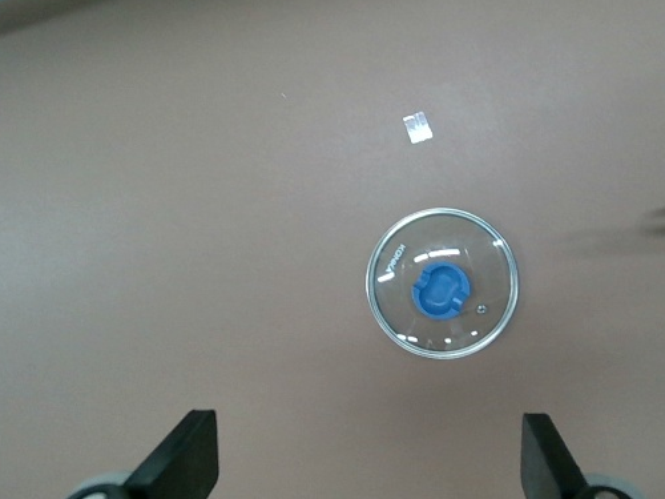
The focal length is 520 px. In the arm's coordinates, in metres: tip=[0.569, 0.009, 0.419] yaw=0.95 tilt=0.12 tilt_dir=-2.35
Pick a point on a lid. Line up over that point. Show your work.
Lid: pixel (442, 285)
Going straight down, the gripper lands at: (439, 256)
Error right in the image ≈ 0.005 m
Error up in the image ≈ -0.027 m
Image right, in the arm's axes = (cos(yaw), sin(yaw)) = (cos(0.95), sin(0.95)) = (0.582, 0.813)
Image up, in the arm's axes = (-sin(yaw), cos(yaw)) = (-0.813, 0.582)
Move = error right × image right + error up × image up = 0.005 × (0.582, 0.813) + (-0.027) × (-0.813, 0.582) = (0.025, -0.012) m
New position = tip + move = (0.569, 0.009) + (0.025, -0.012) = (0.594, -0.003) m
Length of the move = √(0.025² + (-0.012)²) = 0.028 m
Lined up already (within 0.02 m)? 0.028 ≥ 0.02, so no
